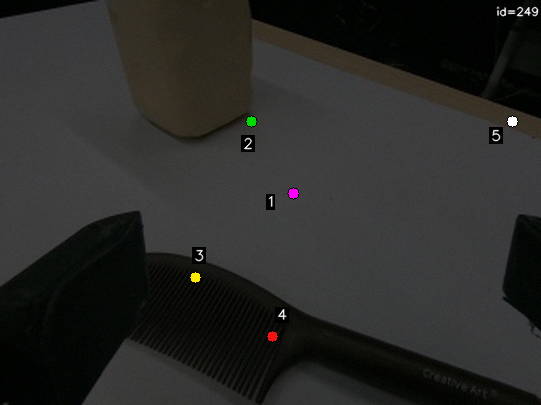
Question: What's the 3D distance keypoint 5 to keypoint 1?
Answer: It's about 278 millimetres.

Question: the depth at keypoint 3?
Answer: Approximately 194 millimetres.

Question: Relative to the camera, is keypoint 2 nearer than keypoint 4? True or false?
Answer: false

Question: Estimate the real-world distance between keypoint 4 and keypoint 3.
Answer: Estimated: 53 millimetres.

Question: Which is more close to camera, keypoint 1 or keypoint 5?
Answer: Keypoint 1 is nearer.

